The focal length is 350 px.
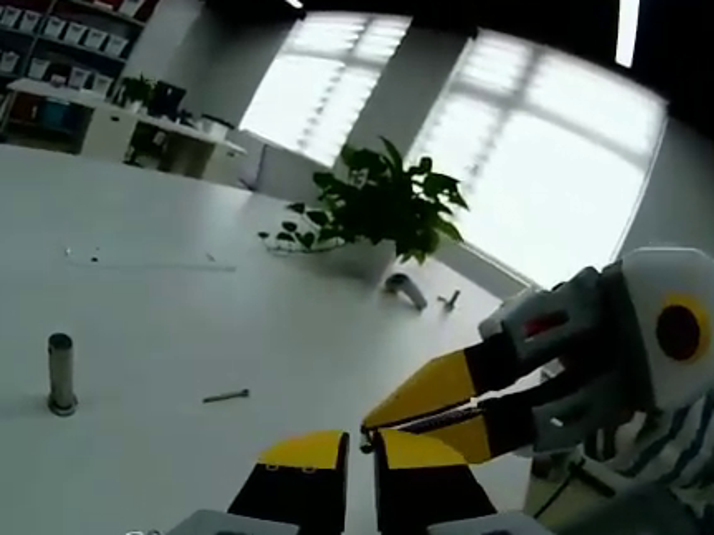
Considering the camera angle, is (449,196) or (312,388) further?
(449,196)

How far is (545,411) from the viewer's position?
0.412 ft

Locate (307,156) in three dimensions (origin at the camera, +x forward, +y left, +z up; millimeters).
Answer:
(3300, 483, 1088)

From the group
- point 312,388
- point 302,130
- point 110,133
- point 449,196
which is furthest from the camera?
point 302,130

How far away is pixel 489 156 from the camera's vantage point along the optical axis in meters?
2.39

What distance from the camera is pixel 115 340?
0.926 feet

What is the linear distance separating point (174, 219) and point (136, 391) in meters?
0.49

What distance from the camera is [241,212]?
934mm

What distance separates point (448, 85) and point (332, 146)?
121.9 centimetres

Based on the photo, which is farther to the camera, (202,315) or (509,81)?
(509,81)

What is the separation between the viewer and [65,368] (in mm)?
171

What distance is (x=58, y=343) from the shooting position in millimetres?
166

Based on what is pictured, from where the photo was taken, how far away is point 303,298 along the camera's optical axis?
24.04 inches

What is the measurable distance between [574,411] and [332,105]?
138.88 inches

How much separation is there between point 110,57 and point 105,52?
0.365 ft

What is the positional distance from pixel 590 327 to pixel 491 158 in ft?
8.39

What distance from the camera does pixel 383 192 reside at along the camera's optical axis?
0.85 meters

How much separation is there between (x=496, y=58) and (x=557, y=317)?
299.9cm

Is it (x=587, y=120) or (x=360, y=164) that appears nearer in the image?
(x=360, y=164)

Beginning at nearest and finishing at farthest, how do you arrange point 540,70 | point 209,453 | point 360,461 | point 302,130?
point 209,453
point 360,461
point 540,70
point 302,130

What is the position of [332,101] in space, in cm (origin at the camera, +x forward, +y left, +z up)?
(321.6, 24.4, 164.8)

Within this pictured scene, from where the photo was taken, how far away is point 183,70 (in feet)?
13.45

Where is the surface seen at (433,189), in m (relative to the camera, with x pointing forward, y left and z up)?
(0.865, -0.194, 0.198)
